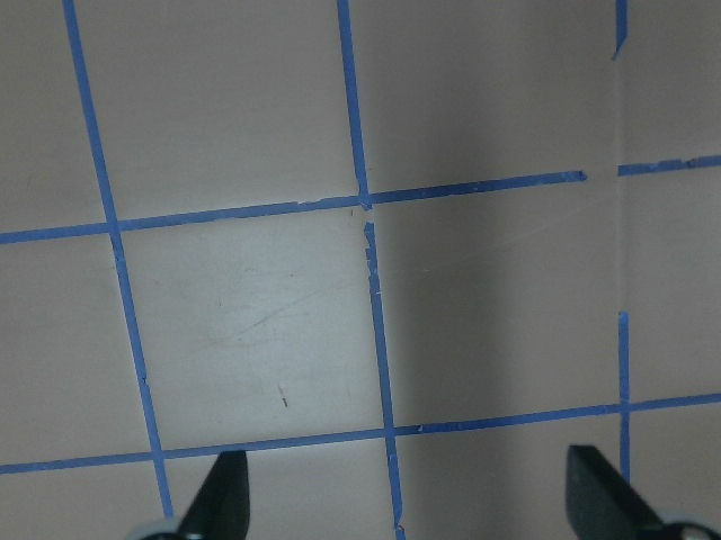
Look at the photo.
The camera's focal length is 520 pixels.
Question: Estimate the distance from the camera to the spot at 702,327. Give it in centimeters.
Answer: 51.5

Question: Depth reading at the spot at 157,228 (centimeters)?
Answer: 49.2

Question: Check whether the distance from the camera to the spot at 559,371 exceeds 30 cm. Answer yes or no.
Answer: yes

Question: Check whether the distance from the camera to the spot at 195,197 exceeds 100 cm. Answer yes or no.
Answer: no

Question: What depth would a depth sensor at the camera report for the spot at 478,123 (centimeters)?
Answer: 47.6

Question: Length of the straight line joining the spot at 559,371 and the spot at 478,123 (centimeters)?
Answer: 25.8

